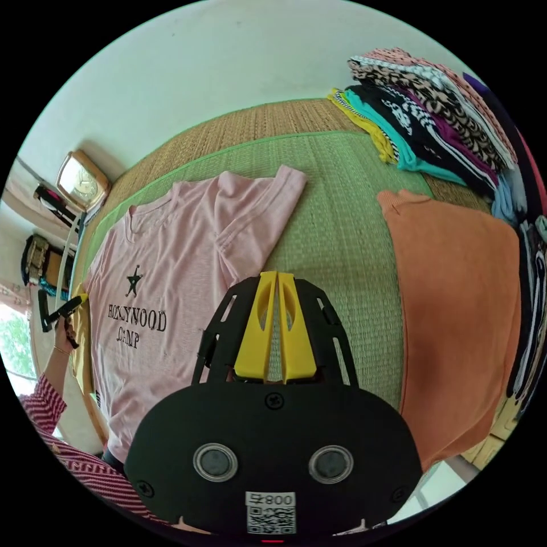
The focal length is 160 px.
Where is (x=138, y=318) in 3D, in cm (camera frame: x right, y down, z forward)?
(-33.8, 9.9, 30.0)

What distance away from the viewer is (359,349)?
0.205m

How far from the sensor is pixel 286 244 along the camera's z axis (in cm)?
26.3

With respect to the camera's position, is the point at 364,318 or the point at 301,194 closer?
the point at 364,318

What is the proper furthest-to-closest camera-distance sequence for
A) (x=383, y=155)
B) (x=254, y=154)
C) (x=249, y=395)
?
(x=254, y=154) > (x=383, y=155) > (x=249, y=395)

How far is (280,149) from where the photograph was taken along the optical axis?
32.6cm

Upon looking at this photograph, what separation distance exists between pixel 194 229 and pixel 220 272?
132mm

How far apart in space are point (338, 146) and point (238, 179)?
0.855 ft

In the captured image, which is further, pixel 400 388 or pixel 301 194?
pixel 301 194

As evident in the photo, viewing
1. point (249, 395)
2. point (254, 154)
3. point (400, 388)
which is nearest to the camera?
point (249, 395)

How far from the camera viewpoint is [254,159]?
1.089ft

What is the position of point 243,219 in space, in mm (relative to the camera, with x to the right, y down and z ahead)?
(-58, -107, 276)

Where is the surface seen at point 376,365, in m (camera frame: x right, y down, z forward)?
(0.154, 0.132, 0.194)

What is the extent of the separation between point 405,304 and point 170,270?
42.9 cm

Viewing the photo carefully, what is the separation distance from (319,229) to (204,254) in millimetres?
216

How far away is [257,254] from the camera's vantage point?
258mm

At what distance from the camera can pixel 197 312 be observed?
26.7 cm

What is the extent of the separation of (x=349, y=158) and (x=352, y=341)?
14.74 inches

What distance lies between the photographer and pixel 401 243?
7.19 inches

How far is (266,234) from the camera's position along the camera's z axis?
267mm

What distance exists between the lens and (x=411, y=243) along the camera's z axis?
0.170 m

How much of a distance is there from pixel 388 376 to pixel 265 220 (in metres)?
0.336

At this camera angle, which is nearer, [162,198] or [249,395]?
[249,395]
